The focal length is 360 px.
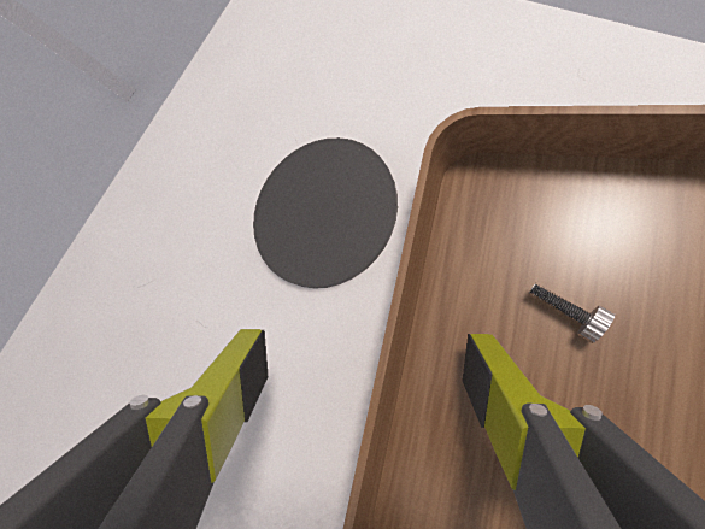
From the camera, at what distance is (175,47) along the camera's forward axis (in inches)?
72.46

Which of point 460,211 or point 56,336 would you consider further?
point 56,336

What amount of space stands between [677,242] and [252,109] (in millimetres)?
247

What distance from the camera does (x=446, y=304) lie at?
168mm

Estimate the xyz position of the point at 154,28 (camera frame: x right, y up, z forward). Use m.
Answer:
(-1.036, 1.242, 1.939)

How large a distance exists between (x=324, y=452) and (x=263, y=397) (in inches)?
1.79

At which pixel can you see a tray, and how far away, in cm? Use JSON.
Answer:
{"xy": [591, 242], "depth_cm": 15.2}

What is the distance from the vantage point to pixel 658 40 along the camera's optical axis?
0.535ft

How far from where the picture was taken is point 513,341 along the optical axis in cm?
15.4

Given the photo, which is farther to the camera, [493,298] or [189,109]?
[189,109]

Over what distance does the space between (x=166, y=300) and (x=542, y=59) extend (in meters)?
0.26

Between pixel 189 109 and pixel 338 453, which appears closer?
pixel 338 453

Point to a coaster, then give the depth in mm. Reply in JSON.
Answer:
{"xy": [325, 212], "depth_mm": 203}

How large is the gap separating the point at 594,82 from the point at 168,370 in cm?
28.3

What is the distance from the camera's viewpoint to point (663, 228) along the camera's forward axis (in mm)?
143

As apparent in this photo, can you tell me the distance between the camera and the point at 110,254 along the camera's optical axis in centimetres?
26.6

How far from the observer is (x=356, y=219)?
7.68 inches

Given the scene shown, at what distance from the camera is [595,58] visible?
0.17 m

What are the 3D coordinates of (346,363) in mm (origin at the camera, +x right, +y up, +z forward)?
(-3, -51, 183)

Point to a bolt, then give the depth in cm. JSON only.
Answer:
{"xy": [588, 321], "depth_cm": 13.7}
